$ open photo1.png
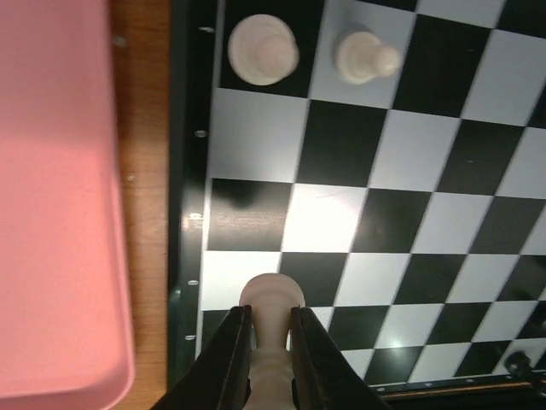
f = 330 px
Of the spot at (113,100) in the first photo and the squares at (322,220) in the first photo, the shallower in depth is the spot at (113,100) in the first photo.
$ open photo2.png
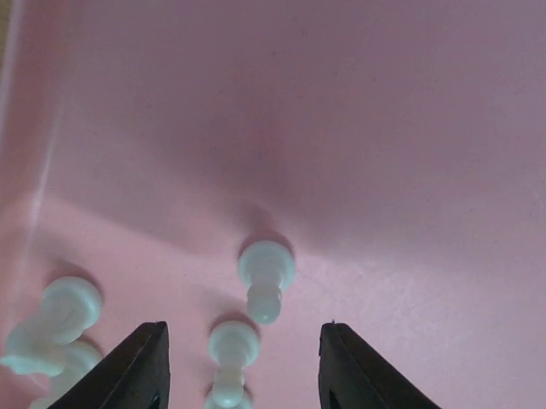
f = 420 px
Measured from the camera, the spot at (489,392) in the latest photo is 0.136 m away.
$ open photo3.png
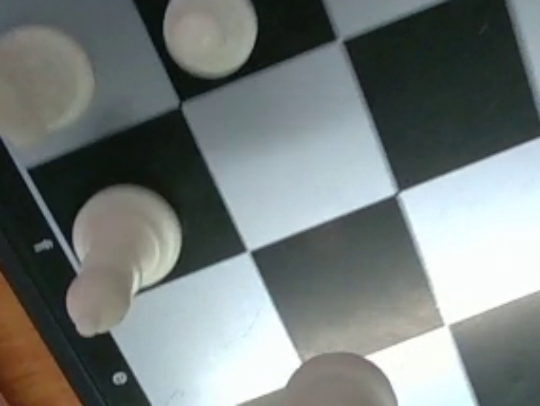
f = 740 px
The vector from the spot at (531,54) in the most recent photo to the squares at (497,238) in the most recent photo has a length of 0.037 m.
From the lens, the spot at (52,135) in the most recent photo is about 0.140 m away.
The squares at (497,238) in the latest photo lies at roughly 0.147 m from the camera.
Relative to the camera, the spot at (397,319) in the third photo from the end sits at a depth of 0.175 m.
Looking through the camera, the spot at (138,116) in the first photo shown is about 0.123 m away.
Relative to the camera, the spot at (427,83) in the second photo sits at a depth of 0.101 m.
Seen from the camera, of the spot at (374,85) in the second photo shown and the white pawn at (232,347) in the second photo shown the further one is the white pawn at (232,347) in the second photo shown.
